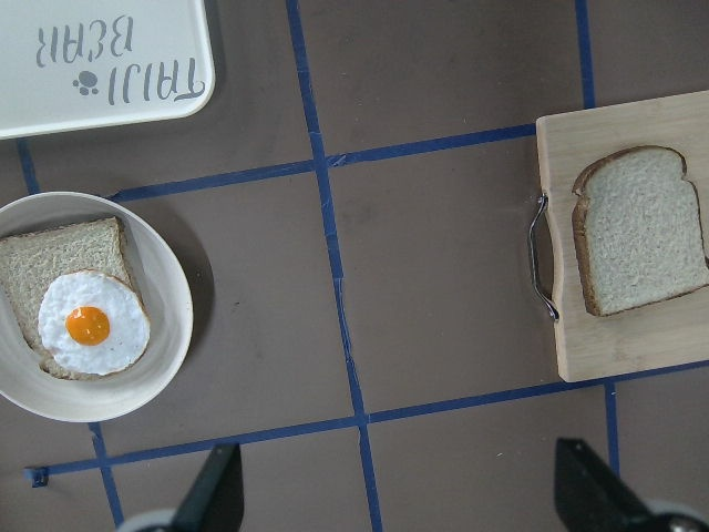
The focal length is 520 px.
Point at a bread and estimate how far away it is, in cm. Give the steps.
Pixel: (638, 243)
Endpoints: (624, 150), (650, 303)
Size in pixels = √((650 - 624)² + (303 - 150)²) = 155 px
True size ≈ 13.5 cm
Distance = focal length · true size / size in pixels = 520 · 13.5 / 155 = 45.3 cm
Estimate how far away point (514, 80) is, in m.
0.43
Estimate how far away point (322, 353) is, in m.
0.47
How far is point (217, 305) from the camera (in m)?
0.46
